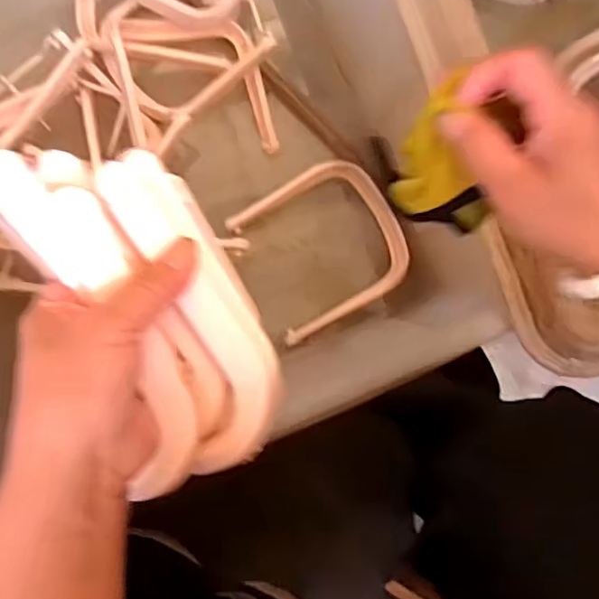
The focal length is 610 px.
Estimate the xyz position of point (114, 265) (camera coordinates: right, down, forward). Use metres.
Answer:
(-0.093, -0.017, 0.301)

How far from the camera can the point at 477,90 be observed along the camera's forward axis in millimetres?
312

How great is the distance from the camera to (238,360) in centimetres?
33.1

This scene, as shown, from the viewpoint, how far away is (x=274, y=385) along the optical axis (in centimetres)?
33.8

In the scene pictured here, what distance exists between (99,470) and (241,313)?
0.349 ft

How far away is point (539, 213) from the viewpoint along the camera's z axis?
0.985ft

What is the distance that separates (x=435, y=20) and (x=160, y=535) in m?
0.592

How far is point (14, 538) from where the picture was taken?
251mm

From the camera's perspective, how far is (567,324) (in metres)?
0.513

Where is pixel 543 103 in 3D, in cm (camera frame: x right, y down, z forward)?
(11.9, -9.6, 29.5)

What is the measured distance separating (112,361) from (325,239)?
0.517 meters

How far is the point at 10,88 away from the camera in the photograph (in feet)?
2.324

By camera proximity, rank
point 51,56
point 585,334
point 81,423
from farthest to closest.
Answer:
point 51,56 > point 585,334 > point 81,423

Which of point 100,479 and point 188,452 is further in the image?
point 188,452

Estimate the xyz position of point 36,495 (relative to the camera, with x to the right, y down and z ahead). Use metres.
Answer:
(-0.110, 0.082, 0.254)

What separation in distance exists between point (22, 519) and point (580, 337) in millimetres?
439

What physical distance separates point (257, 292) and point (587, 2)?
539 mm

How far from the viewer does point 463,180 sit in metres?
0.328

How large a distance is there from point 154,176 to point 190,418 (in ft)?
0.430

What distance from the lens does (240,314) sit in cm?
32.7

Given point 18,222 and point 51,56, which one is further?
point 51,56

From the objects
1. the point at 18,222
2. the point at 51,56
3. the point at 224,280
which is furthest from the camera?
the point at 51,56

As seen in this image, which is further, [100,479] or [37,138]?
[37,138]
